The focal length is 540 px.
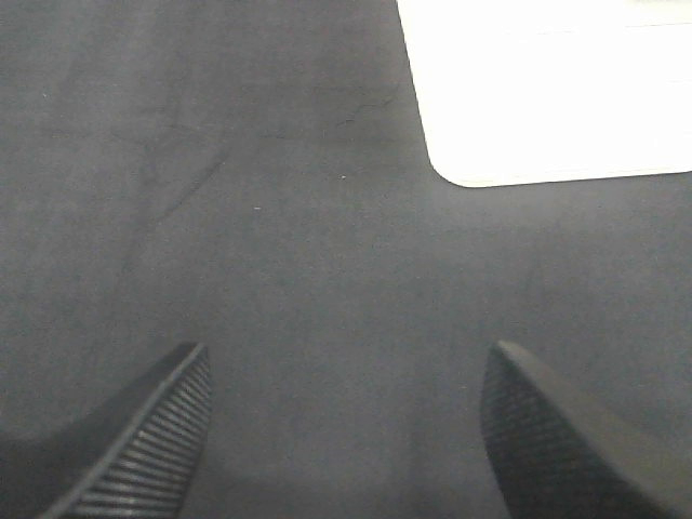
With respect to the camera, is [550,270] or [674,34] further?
[674,34]

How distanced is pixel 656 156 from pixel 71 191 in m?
0.44

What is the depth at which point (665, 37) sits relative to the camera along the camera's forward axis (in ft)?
1.61

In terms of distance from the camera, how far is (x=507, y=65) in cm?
47.3

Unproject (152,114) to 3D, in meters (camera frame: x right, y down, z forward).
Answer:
(-0.161, -0.105, 0.453)

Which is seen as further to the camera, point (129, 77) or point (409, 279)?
point (129, 77)

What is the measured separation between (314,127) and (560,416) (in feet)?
1.24

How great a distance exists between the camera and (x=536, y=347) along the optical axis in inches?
13.25

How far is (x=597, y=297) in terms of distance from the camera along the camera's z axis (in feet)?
1.16

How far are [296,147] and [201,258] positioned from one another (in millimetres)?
119

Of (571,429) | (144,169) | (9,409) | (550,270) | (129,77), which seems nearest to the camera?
(571,429)

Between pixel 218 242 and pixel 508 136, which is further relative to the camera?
pixel 508 136

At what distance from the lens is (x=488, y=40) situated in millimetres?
491

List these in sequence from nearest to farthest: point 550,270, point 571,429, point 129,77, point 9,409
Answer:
point 571,429, point 9,409, point 550,270, point 129,77

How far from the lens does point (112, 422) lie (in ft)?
0.29

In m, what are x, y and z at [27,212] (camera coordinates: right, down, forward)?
(-0.233, -0.021, 0.399)

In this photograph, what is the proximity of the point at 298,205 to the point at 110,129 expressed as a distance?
0.17 metres

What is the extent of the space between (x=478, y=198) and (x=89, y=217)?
0.28 m

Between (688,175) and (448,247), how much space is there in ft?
0.63

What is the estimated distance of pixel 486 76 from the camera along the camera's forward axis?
0.47m

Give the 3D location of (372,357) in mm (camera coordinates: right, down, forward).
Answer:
(16, 72, 335)

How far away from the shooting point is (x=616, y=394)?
1.051 ft

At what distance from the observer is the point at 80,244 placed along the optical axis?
38.3 centimetres
